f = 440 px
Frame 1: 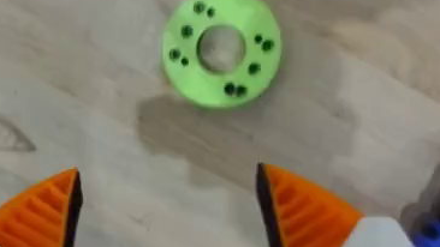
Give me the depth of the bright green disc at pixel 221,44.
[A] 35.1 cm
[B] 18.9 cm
A
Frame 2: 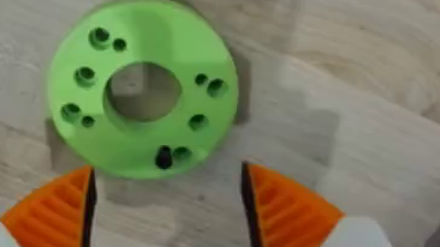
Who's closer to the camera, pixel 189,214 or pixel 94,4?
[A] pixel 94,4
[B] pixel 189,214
A
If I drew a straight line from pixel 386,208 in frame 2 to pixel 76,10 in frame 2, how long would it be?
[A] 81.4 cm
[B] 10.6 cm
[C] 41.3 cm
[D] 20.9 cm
D
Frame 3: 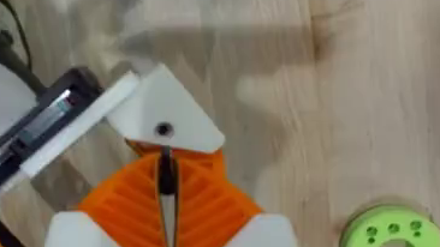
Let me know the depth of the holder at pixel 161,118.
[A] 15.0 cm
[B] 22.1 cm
B
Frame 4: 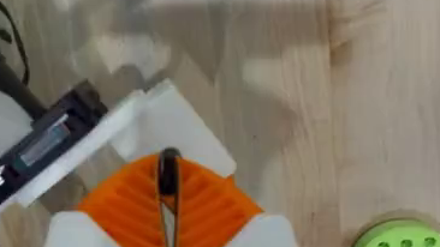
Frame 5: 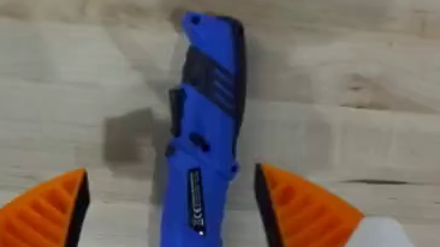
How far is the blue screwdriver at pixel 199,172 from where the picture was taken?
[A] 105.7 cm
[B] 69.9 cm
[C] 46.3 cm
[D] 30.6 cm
D
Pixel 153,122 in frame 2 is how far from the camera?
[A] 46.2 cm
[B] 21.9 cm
B
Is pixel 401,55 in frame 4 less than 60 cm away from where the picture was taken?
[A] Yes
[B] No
A
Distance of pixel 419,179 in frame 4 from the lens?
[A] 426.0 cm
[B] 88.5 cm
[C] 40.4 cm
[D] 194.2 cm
C
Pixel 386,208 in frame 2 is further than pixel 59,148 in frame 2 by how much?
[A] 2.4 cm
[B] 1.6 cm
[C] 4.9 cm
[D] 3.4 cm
C
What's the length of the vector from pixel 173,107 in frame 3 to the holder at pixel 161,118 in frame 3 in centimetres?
0.8 cm.
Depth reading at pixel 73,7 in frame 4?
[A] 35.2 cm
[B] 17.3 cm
A
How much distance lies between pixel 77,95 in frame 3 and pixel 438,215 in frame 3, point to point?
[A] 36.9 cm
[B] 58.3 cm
A
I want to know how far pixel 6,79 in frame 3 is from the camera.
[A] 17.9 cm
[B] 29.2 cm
A
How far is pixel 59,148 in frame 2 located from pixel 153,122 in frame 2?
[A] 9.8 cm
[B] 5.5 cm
B
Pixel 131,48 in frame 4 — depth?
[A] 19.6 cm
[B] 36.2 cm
B
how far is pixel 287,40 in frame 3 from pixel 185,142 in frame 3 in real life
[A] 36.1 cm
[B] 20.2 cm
B
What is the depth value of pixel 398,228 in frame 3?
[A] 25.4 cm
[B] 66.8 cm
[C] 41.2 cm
C
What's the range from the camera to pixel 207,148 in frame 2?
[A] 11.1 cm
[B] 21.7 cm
B
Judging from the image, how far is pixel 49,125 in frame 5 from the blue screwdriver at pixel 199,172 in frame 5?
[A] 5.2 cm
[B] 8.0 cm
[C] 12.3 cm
C
